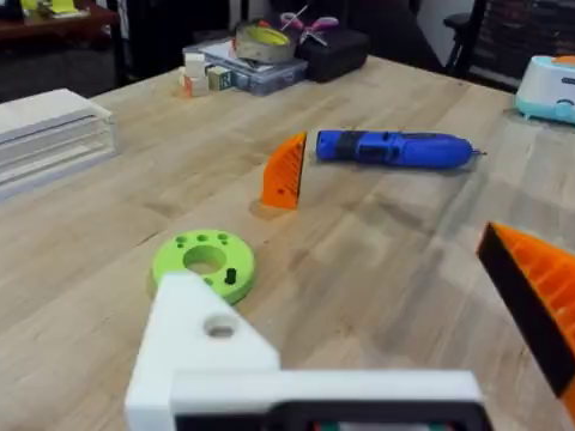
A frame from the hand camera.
[INFO] point x=100, y=58 observed depth (centimeters): 324.3
[INFO] 3D dist point x=68, y=169 to point x=465, y=261 (centimeters): 44.4
[INFO] point x=182, y=82 depth from viewpoint (centimeters): 74.5
[INFO] point x=76, y=345 distance from lens (centimeters): 32.1
[INFO] distance from point x=182, y=82 to point x=182, y=183 (centimeters): 31.2
[INFO] point x=68, y=169 depth from viewpoint (centimeters): 49.6
[INFO] depth reading for point x=465, y=261 (centimeters): 44.1
